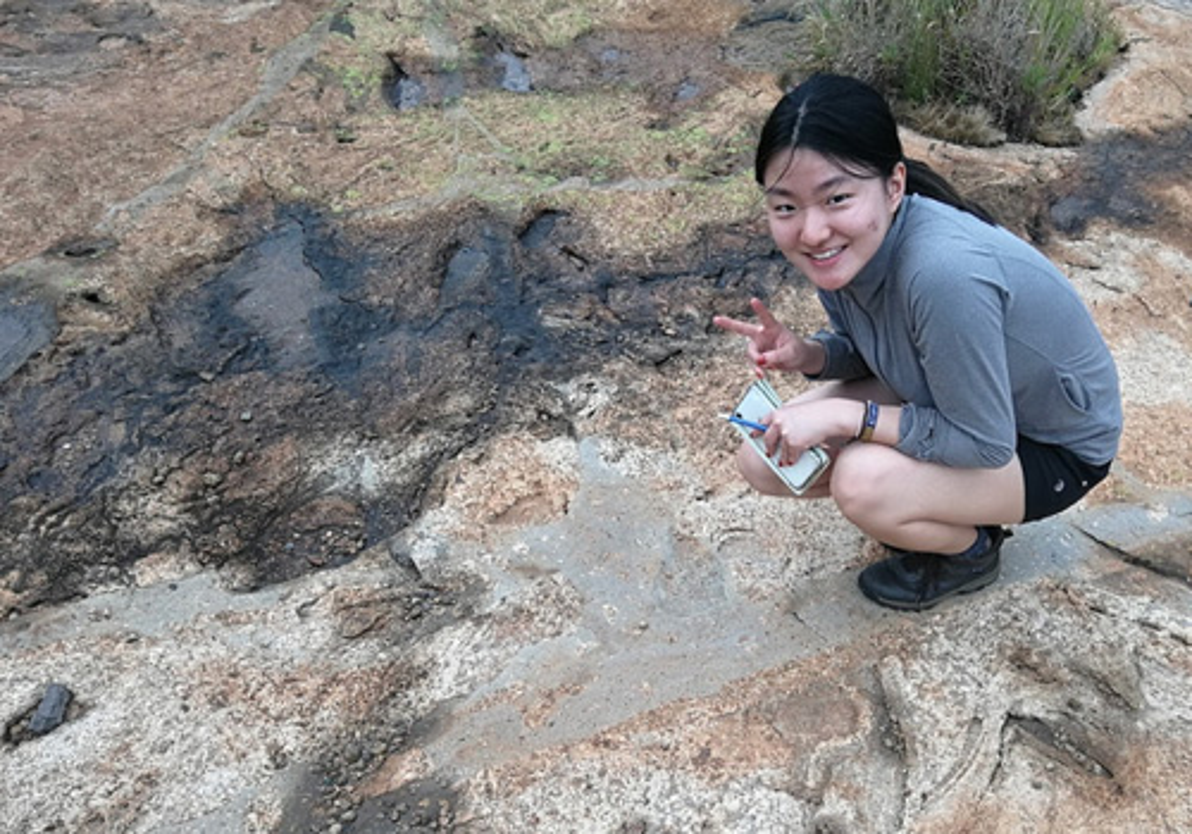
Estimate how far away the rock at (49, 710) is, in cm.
207.6
